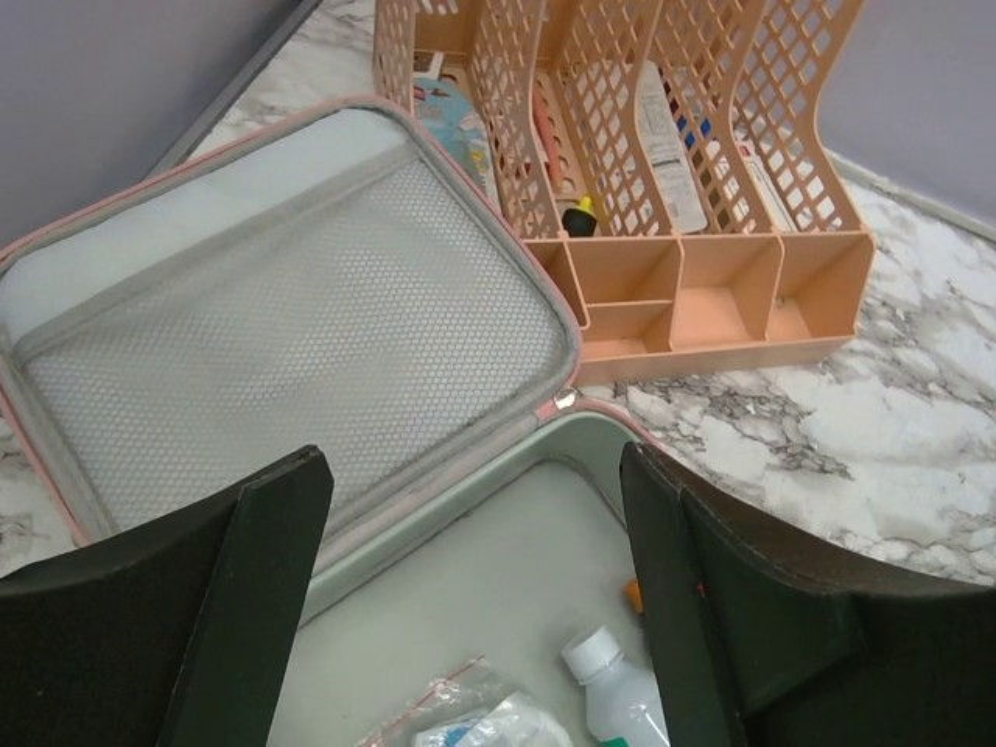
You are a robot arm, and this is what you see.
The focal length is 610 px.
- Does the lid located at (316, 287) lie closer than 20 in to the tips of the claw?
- Yes
